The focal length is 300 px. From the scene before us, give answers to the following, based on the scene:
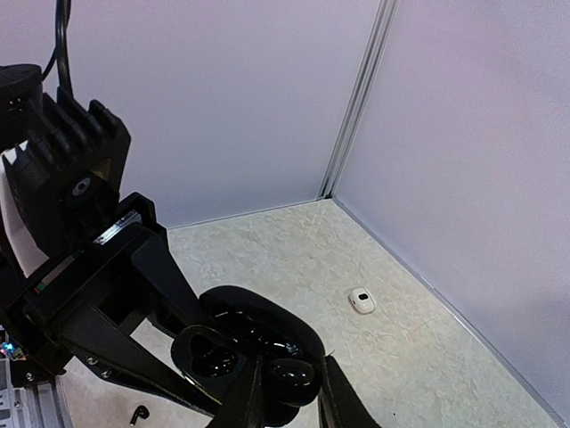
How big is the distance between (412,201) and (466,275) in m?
0.214

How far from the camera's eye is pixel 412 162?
652mm

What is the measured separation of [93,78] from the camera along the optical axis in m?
0.384

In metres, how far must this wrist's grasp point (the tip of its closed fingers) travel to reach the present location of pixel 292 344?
0.009

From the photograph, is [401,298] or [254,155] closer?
[401,298]

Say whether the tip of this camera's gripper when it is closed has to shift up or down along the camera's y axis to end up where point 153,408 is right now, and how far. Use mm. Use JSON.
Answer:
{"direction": "down", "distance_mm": 200}

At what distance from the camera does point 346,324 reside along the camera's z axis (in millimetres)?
504

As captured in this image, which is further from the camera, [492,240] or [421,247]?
[421,247]

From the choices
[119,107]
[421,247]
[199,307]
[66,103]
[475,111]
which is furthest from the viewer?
[421,247]

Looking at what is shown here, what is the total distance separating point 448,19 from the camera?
19.32 inches

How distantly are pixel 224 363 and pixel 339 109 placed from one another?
72.8 cm

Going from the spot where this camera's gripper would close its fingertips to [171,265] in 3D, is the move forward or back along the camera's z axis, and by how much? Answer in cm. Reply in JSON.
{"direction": "forward", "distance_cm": 3.6}

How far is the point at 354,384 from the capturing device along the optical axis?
40.8 cm

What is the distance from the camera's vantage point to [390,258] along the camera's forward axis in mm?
686

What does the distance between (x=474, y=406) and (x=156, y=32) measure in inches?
32.83

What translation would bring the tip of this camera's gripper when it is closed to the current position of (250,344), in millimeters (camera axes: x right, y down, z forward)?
(-14, -4, 12)

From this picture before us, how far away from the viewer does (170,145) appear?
0.545 metres

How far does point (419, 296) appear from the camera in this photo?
60.0cm

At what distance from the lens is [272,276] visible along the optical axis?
1.837ft

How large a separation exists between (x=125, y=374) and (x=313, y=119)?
67.9 centimetres

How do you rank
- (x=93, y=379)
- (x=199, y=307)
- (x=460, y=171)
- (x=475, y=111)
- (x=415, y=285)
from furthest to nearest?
(x=415, y=285) > (x=460, y=171) > (x=475, y=111) > (x=93, y=379) > (x=199, y=307)

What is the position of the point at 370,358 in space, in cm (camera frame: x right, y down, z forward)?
(13.9, 24.2, 45.3)

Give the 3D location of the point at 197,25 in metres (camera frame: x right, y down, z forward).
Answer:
(-0.150, -0.316, 0.432)

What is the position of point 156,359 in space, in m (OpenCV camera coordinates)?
(-0.051, 0.058, 0.102)

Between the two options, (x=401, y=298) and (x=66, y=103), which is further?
(x=401, y=298)

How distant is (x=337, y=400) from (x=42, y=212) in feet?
0.295

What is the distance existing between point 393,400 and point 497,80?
599 mm
